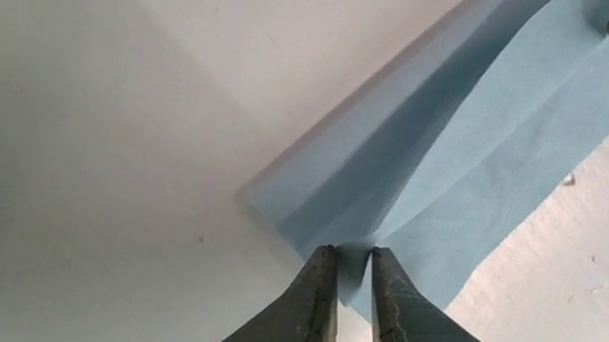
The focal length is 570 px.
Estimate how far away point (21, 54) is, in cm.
14.9
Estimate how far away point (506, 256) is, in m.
0.18
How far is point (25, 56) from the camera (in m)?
0.15
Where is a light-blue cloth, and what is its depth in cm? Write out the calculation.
Location: (420, 173)
Edges: (408, 49), (542, 200)
Span in the image = √((542 - 408)² + (200 - 49)²) = 202 px
Actual span ≈ 6.5 cm
Depth = focal length × actual span / span in the image = 570 × 6.5 / 202 = 18.3 cm
